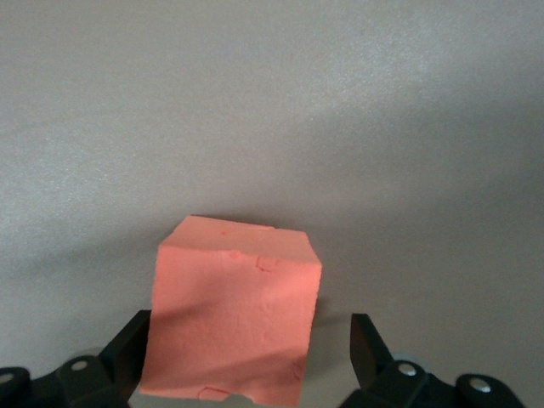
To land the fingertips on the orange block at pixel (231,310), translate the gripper 5 mm to the left, 29 mm up and 43 mm back.
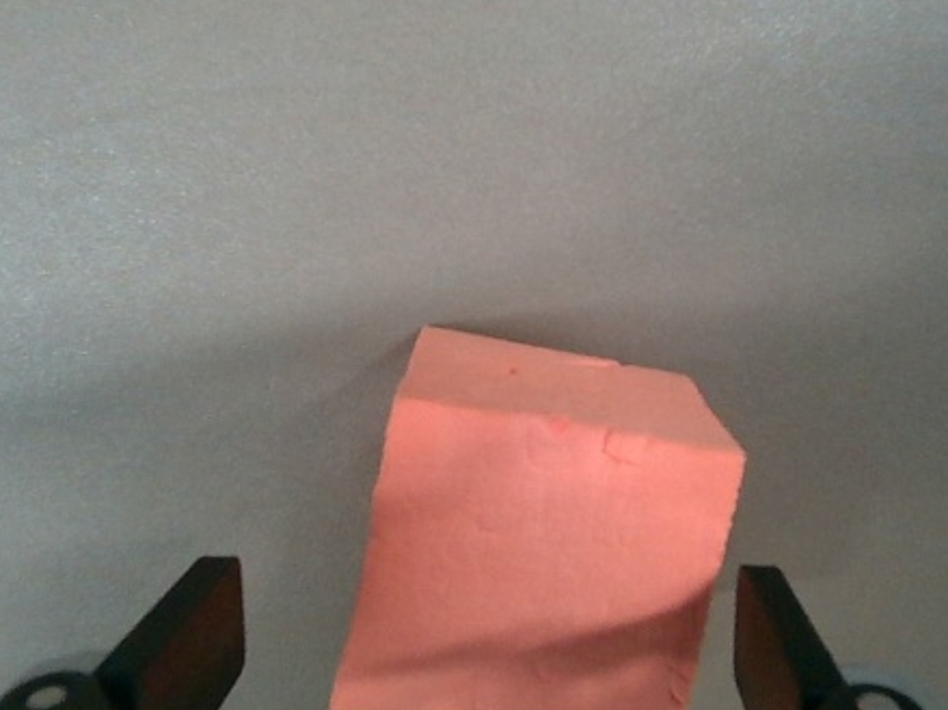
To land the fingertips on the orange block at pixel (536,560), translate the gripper 9 mm to the right, 21 mm up and 25 mm back.
